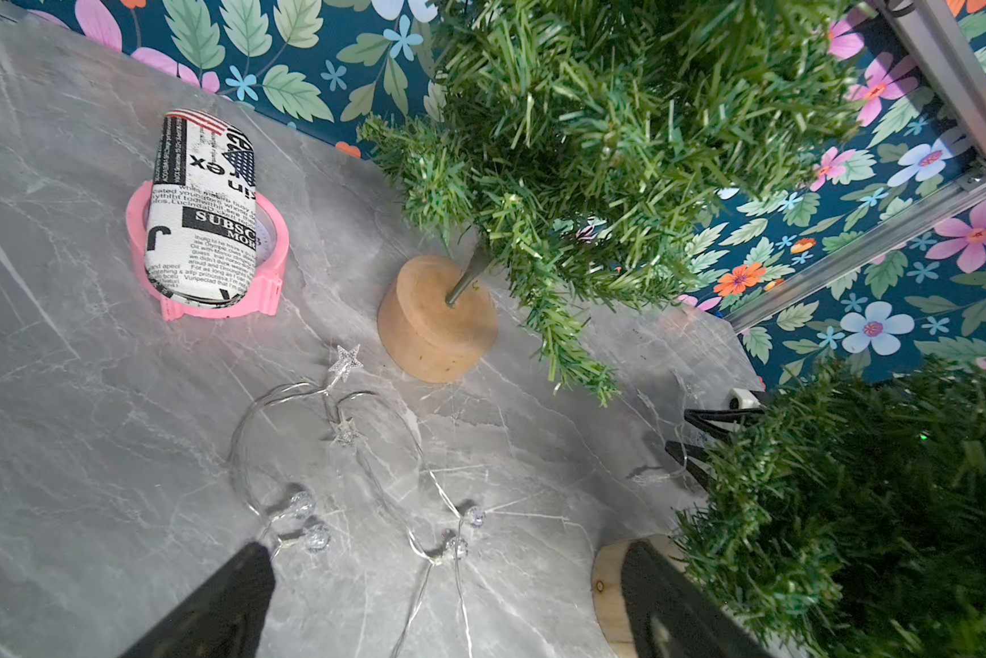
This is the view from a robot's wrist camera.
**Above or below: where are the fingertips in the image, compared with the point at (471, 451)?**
below

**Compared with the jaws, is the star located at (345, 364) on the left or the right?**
left

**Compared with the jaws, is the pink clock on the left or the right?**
left

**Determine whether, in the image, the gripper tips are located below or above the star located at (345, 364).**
below

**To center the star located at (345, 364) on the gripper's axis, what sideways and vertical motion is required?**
left by 93 mm, down by 74 mm

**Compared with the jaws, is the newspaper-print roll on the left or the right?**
left

